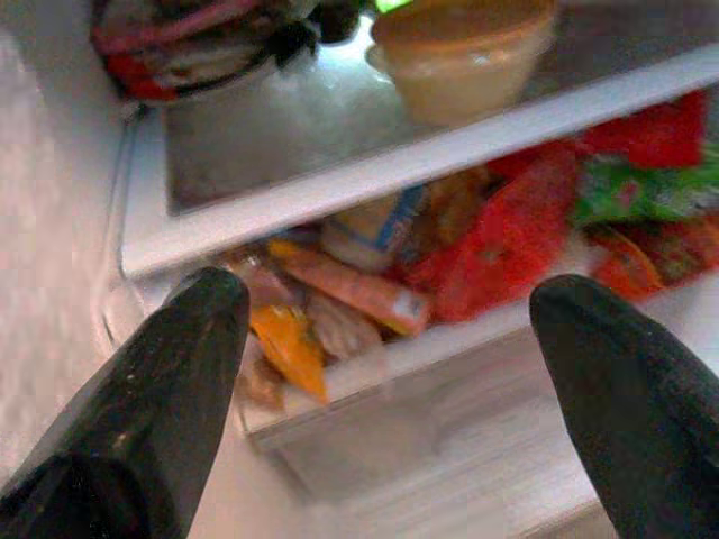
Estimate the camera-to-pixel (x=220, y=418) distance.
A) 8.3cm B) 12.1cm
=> A
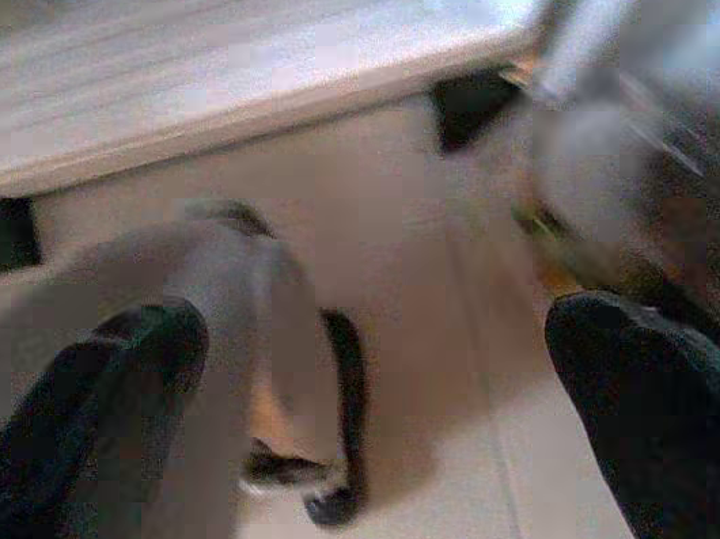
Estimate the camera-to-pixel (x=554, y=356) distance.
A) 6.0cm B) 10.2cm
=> B
